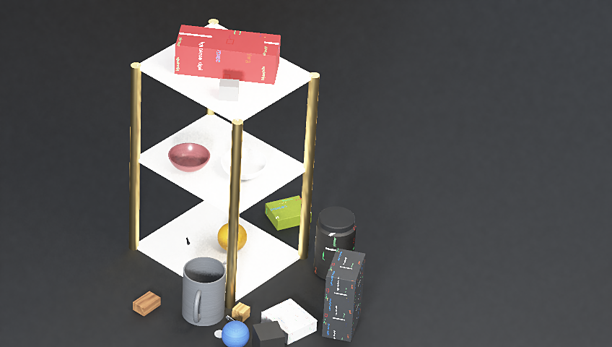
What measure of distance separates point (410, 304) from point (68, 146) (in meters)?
0.91

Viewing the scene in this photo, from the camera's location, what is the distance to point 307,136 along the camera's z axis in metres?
5.08

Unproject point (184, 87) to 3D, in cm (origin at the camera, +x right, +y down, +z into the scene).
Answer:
(-24.2, -17.0, 493.6)

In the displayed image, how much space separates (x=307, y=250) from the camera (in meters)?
5.25

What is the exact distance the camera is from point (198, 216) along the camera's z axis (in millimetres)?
5353

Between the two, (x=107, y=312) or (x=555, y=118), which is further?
(x=555, y=118)

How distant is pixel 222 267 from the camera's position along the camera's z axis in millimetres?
5057

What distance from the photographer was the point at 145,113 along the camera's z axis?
5.67 metres

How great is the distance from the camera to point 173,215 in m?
5.36

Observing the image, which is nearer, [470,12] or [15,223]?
[15,223]

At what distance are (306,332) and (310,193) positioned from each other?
30.2cm

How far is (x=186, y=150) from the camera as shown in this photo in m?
5.13

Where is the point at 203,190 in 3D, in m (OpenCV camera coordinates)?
(-0.209, 0.035, 5.047)

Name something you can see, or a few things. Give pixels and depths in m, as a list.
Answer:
- bowl (189,157): 5.128 m

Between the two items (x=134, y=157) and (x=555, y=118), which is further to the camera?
(x=555, y=118)

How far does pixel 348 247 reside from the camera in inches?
203.17

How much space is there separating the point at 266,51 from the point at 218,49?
3.79 inches

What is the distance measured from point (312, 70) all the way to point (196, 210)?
623 mm
